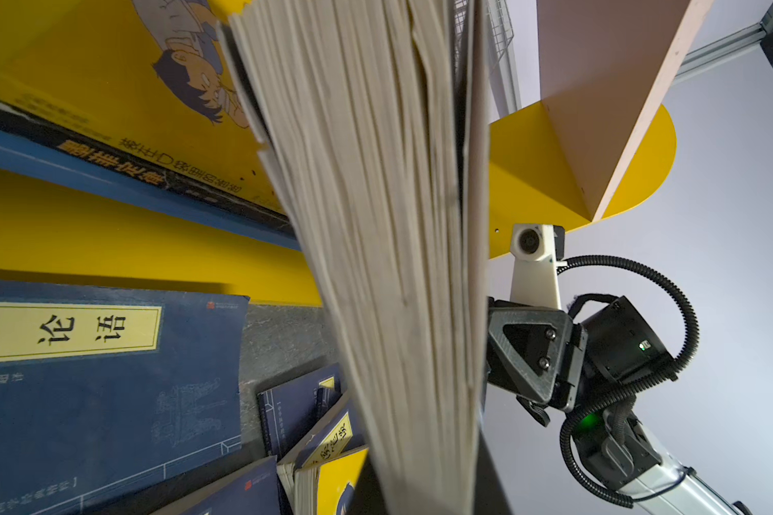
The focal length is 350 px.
- In photo terms, if a rope tied to the navy book located at 79,399 is pulled rightwards, does the navy book located at 79,399 move toward the centre or away from the centre?
[A] away from the centre
[B] toward the centre
- [B]
- If you kept only the pixel columns with index above width / 2, would the pale-yellow label located at 28,331 still be visible?
[A] yes
[B] no
- [B]
